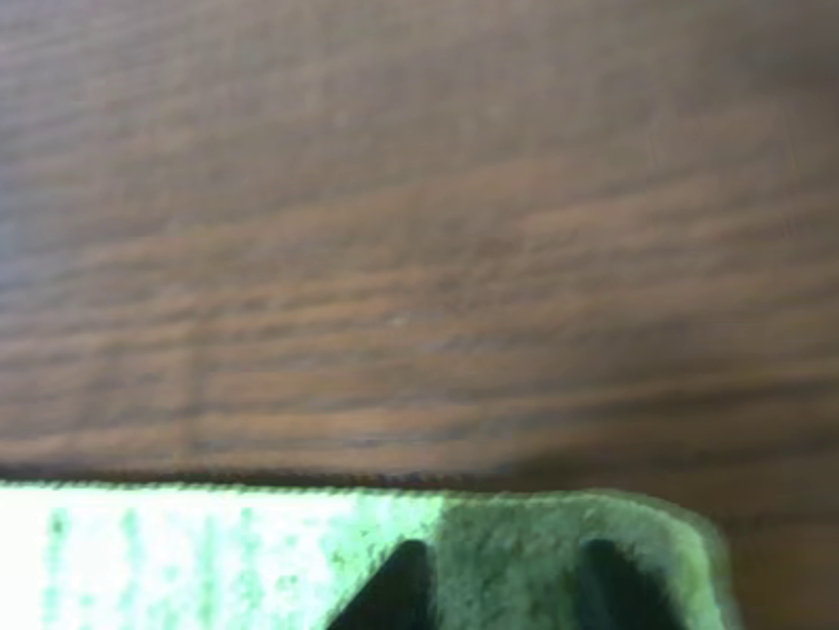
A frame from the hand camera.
What would it take, sideways and vertically, for the arm to point at the green cloth at (72, 603), in centimetres? Just the number. Use signs: + is right and down.
[-7.4, +1.7]

The green cloth at (72, 603): how far in front of the fingers, along the direction the hand points, in centimetres? Just the number.
1.5

